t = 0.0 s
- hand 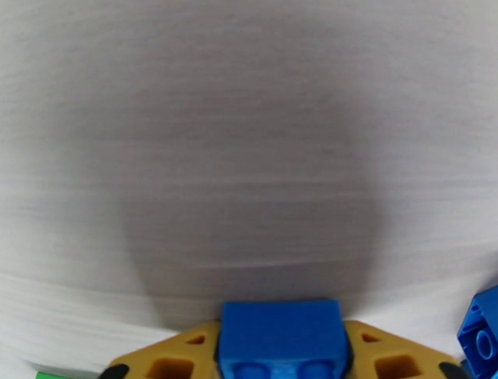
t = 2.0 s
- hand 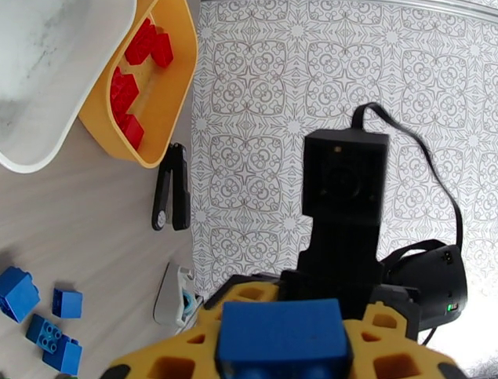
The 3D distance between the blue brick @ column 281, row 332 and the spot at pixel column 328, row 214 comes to 4 inches.
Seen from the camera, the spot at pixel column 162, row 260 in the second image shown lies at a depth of 24 inches.
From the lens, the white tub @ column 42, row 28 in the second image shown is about 10 inches away.
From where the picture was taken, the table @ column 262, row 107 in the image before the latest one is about 2 inches away.
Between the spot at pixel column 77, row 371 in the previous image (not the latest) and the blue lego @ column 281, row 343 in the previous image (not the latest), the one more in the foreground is the blue lego @ column 281, row 343 in the previous image (not the latest).
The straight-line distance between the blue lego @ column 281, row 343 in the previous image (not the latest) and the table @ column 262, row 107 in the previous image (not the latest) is 2 inches.
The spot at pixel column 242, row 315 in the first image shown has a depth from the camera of 3 inches.
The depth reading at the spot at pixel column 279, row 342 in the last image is 3 inches.
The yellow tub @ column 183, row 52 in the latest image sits 20 inches from the camera.
